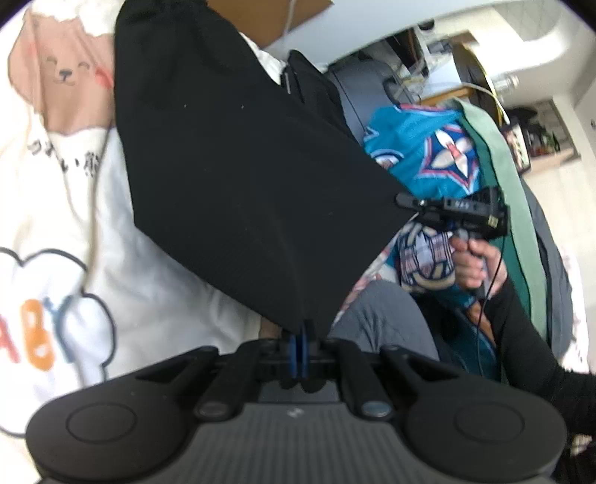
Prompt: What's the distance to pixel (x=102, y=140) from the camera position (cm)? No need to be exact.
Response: 18 cm.

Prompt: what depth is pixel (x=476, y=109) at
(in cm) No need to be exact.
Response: 48 cm.

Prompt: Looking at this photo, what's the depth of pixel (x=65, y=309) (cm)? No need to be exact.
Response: 14 cm.

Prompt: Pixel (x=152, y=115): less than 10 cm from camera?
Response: No.

